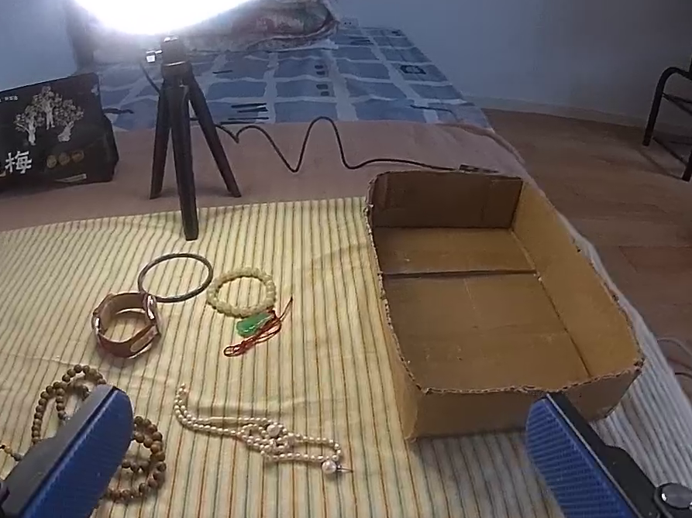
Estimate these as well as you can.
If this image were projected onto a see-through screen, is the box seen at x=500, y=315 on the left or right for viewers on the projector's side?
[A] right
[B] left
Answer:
[A] right
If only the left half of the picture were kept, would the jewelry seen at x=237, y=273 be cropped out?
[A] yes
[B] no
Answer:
[B] no
